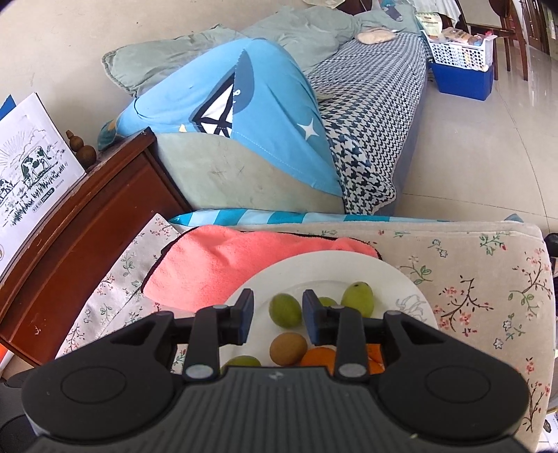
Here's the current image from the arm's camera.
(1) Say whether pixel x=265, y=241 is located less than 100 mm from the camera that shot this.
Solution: no
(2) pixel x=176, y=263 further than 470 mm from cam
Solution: no
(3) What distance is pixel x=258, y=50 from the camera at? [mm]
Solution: approximately 228 mm
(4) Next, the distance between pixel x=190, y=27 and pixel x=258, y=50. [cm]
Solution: approximately 89.2 cm
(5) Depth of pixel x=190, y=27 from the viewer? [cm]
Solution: approximately 76.0 cm
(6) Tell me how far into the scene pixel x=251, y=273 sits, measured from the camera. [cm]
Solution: approximately 27.5 cm
